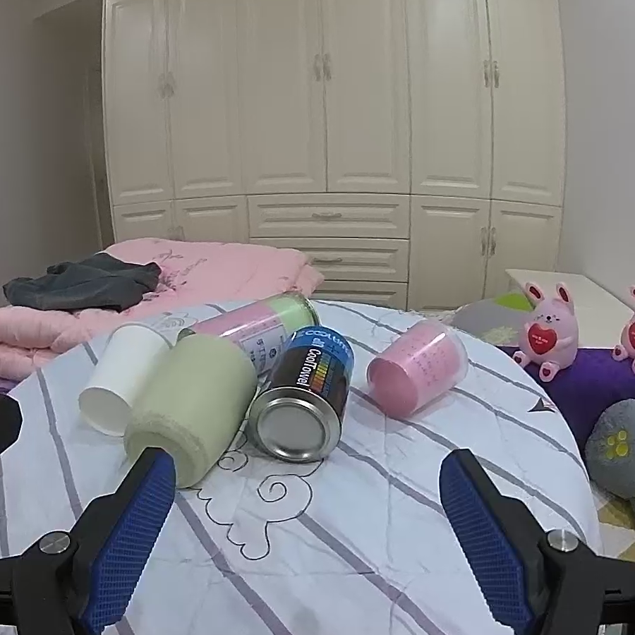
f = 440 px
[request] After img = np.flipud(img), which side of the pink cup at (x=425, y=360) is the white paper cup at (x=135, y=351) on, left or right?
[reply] left
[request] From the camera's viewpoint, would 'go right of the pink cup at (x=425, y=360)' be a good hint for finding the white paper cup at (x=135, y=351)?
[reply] no
